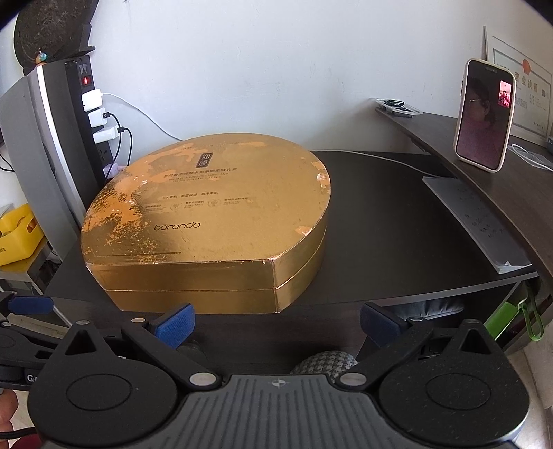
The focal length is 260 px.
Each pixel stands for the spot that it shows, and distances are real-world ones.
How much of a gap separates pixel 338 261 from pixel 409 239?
12.8cm

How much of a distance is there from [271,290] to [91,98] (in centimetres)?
59.4

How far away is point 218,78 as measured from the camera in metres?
0.51

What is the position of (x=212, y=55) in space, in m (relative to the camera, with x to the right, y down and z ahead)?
(-0.161, -0.436, 0.472)

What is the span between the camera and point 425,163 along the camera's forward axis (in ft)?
1.91

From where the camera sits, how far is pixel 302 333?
13.74 inches

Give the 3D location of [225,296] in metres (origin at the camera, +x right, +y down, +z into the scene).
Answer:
(-0.059, 0.058, 0.264)

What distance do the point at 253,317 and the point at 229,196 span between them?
6.15 inches

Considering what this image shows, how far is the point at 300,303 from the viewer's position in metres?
0.30

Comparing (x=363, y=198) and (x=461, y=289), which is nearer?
(x=461, y=289)

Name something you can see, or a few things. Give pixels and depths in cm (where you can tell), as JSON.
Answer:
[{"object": "phone", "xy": [484, 116], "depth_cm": 24.2}, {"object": "grey computer case", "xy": [31, 138]}, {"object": "large gold gift box", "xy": [214, 214], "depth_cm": 27.9}, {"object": "grey notepad", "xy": [474, 221], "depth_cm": 39.0}]

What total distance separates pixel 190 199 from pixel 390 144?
1.855ft

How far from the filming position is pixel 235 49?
0.47 metres

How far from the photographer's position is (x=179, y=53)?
1.505 ft

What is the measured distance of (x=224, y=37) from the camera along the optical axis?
0.45 metres

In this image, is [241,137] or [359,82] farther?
[359,82]

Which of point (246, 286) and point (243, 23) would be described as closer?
point (246, 286)

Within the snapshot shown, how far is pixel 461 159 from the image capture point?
11.47 inches
